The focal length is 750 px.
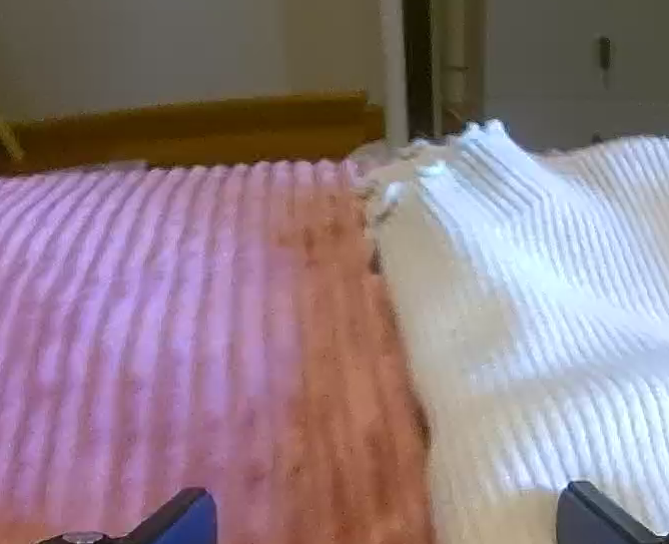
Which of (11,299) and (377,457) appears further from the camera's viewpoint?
(11,299)

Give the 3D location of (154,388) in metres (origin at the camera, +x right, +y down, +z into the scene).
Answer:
(-0.061, 0.039, 0.249)

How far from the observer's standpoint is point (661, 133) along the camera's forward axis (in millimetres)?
1232

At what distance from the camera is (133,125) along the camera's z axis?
1792mm

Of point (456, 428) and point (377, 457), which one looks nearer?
point (456, 428)

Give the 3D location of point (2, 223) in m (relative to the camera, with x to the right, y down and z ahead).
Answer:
(-0.172, -0.027, 0.364)

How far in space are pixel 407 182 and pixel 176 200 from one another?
13.3 centimetres

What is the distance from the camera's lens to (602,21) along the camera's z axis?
3.724ft

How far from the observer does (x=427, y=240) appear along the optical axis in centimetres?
26.2

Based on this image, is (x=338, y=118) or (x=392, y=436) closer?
(x=392, y=436)

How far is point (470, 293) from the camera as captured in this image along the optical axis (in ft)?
0.755

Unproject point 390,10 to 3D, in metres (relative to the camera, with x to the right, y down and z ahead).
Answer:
(0.098, -0.487, 1.342)

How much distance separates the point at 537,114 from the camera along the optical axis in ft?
4.078

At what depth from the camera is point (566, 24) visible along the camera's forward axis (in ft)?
3.759

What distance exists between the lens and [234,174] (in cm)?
39.1

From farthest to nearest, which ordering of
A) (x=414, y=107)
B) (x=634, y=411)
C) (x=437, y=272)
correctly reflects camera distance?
(x=414, y=107) → (x=437, y=272) → (x=634, y=411)

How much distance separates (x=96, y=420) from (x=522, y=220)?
0.161 meters

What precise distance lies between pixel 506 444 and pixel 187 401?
0.373 feet

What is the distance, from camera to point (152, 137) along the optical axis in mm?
1793

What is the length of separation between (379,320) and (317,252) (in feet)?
0.189

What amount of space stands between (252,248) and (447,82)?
52.00 inches

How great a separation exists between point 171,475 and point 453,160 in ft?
0.528

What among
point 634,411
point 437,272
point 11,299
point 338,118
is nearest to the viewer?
point 634,411
